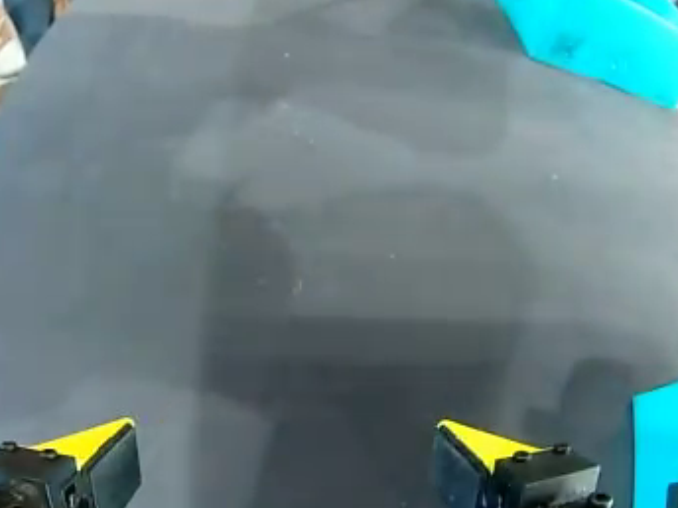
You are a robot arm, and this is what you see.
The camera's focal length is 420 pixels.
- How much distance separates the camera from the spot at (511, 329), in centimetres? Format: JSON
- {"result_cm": 29.2}
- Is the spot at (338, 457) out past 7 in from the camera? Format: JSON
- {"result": true}
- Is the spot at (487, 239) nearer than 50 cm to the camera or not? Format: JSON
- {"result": true}
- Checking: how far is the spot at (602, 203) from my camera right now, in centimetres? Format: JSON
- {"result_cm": 36.4}
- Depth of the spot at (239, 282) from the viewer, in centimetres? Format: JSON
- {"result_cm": 28.3}
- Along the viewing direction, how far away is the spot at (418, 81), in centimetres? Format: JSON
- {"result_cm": 40.0}
